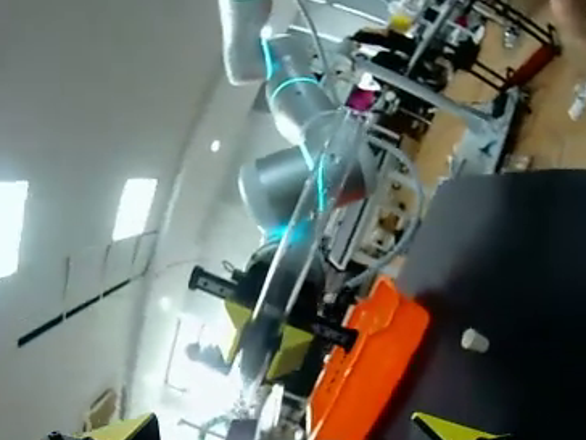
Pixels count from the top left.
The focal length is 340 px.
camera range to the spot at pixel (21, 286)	5.8 feet
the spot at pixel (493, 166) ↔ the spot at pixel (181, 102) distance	9.7 feet
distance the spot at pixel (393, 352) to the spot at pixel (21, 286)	7.9 feet
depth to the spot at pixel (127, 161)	9.2 feet
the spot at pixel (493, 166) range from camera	6.0 feet
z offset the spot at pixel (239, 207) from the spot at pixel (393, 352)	16.3 feet
